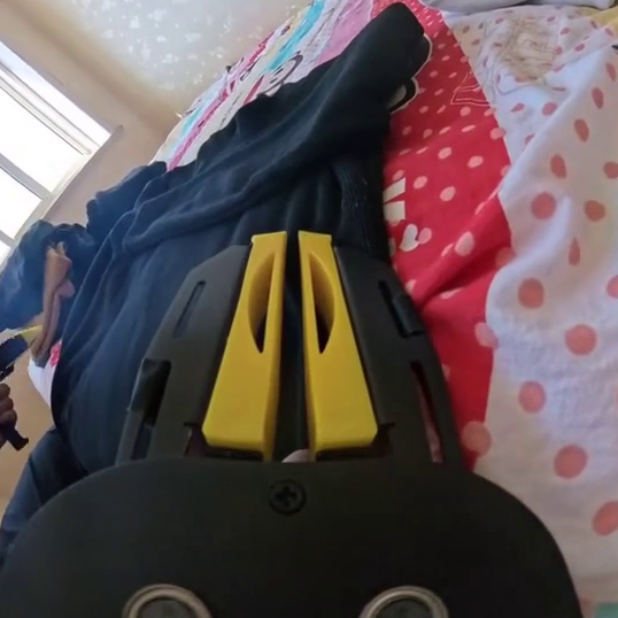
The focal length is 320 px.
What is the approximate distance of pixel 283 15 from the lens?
3.530 ft

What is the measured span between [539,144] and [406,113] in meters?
0.14

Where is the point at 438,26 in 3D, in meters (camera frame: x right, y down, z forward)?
(0.134, -0.264, 0.219)

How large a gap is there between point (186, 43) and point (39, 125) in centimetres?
110.9

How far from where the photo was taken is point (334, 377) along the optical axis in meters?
0.07

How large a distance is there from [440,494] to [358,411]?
2.5cm

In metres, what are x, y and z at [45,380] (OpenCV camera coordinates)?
(-0.583, 0.190, 0.578)

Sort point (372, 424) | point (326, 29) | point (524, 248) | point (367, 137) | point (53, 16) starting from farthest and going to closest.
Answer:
point (53, 16) → point (326, 29) → point (367, 137) → point (524, 248) → point (372, 424)

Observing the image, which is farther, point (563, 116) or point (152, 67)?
point (152, 67)

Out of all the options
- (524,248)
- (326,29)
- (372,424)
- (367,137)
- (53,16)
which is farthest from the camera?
(53,16)

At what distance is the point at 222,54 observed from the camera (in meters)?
1.30

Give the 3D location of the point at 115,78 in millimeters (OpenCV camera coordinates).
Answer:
(-1241, -1418, 1461)

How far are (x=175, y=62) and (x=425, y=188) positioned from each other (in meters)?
1.95

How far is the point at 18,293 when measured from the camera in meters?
0.53

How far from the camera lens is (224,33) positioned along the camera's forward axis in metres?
1.19

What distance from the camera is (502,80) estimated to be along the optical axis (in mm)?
131

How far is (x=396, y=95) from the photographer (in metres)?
0.21

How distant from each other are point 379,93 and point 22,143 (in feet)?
7.33

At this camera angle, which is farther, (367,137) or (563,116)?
(367,137)

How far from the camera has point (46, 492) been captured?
1.185ft

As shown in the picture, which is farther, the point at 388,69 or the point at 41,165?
the point at 41,165

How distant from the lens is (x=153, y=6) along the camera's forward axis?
3.396 feet

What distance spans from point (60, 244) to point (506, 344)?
0.87 m
